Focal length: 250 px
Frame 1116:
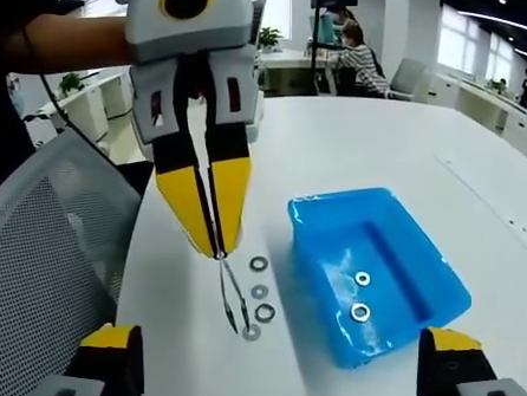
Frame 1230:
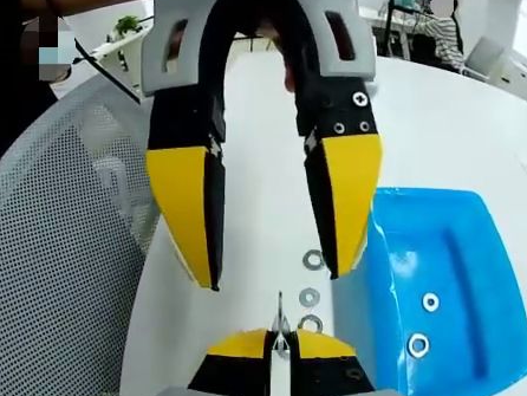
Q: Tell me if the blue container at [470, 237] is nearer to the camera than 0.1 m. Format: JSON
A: {"answer": false}
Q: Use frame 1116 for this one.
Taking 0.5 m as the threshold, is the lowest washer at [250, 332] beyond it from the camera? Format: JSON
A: {"answer": false}
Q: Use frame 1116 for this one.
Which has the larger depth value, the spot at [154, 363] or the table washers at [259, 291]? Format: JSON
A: {"answer": "table washers at [259, 291]"}
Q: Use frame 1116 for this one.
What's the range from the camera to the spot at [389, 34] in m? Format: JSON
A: {"answer_m": 2.963}
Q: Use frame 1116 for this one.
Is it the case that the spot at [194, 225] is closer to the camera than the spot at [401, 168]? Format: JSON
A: {"answer": true}
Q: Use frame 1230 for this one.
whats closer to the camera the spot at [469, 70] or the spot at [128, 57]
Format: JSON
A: {"answer": "spot at [469, 70]"}
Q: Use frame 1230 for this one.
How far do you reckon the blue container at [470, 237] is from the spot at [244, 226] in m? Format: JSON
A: {"answer_m": 0.217}
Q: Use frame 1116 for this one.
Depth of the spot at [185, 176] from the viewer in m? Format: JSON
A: {"answer_m": 0.122}
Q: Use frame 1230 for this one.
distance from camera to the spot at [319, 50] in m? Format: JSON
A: {"answer_m": 0.077}
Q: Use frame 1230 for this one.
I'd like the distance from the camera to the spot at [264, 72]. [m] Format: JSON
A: {"answer_m": 0.513}
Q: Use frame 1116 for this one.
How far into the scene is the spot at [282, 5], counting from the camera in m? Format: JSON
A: {"answer_m": 3.179}
